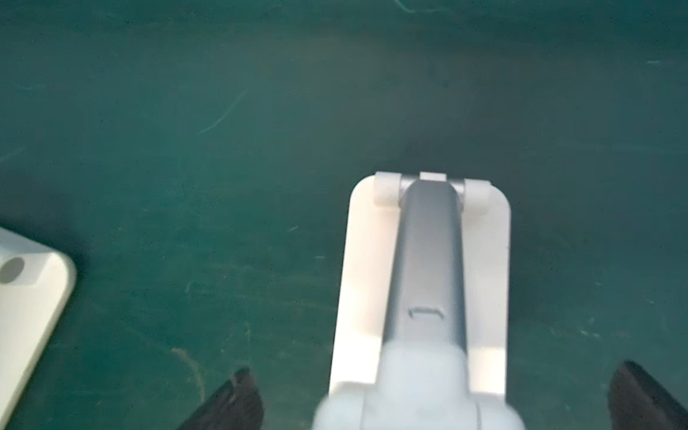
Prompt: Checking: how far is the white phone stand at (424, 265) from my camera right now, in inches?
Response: 4.5 inches

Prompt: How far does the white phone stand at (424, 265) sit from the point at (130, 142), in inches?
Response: 5.7 inches

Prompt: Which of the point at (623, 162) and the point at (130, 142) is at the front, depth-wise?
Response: the point at (623, 162)

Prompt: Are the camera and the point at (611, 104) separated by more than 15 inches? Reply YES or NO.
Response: NO

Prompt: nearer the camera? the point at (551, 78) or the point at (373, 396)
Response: the point at (373, 396)

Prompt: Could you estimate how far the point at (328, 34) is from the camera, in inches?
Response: 7.1 inches

